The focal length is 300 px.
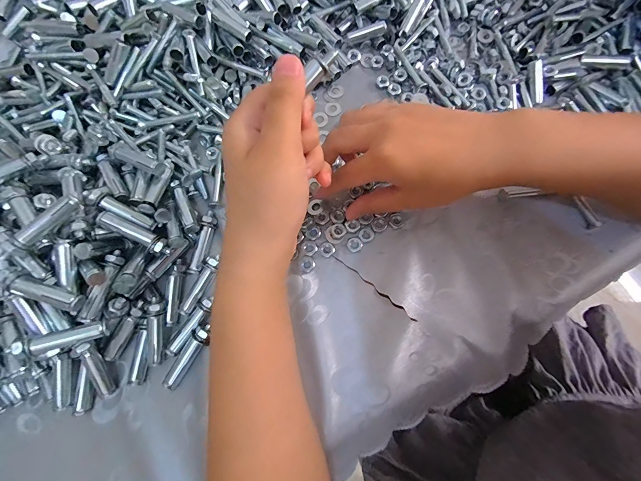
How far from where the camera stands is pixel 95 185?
0.881 feet

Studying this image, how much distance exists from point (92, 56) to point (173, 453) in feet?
1.11

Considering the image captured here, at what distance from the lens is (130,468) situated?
0.780ft

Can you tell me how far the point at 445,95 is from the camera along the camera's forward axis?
0.930ft

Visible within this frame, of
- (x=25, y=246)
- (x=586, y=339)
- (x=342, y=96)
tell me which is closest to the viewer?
(x=25, y=246)

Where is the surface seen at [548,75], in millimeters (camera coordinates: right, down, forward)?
(219, -158, 280)

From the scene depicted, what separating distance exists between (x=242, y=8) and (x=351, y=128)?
192 millimetres

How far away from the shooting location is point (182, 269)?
25.8 cm

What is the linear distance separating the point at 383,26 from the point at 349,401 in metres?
0.35

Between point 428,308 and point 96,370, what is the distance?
267mm

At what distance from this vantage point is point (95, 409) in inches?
9.77

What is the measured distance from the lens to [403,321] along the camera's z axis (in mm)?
247

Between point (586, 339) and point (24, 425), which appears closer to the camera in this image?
point (24, 425)

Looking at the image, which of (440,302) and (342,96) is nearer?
(440,302)

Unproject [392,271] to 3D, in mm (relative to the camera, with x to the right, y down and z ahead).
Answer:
(62, 26, 259)

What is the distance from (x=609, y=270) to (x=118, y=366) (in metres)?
0.42

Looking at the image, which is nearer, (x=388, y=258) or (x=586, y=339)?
(x=388, y=258)

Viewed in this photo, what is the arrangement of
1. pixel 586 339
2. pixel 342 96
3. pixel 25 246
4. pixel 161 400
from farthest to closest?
1. pixel 586 339
2. pixel 342 96
3. pixel 161 400
4. pixel 25 246

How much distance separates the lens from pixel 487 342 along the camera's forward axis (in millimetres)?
245

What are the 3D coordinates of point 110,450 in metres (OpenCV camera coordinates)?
(-0.161, 0.161, 0.242)

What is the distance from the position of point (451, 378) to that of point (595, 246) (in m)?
0.17

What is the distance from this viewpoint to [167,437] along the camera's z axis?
242 mm

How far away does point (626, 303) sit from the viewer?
1063 millimetres
